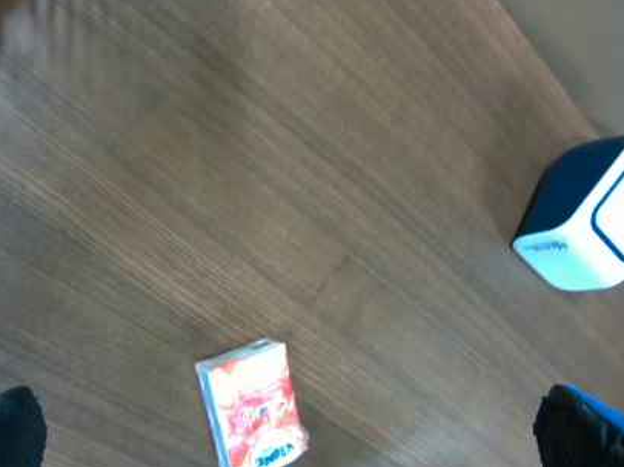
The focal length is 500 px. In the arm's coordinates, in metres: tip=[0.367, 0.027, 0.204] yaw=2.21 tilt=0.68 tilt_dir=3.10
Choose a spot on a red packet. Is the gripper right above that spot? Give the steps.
Red packet: at (246, 383)
Going straight down, the gripper lands at: (120, 314)
Error right in the image ≈ 0.067 m
Error up in the image ≈ -0.040 m
Image right, in the arm's axes = (cos(yaw), sin(yaw)) = (cos(2.21), sin(2.21)) = (-0.597, 0.803)
Image up, in the arm's axes = (-sin(yaw), cos(yaw)) = (-0.803, -0.597)
Move = error right · image right + error up · image up = 0.067 · (-0.597, 0.803) + (-0.040) · (-0.803, -0.597) = (-0.008, 0.078) m
Target = tip + move = (0.367, 0.027) + (-0.008, 0.078) = (0.359, 0.105) m
Distance to move = √((-0.008)² + 0.078²) = 0.078 m
Lined up (within 0.02 m)? 0.078 ≥ 0.02, so no
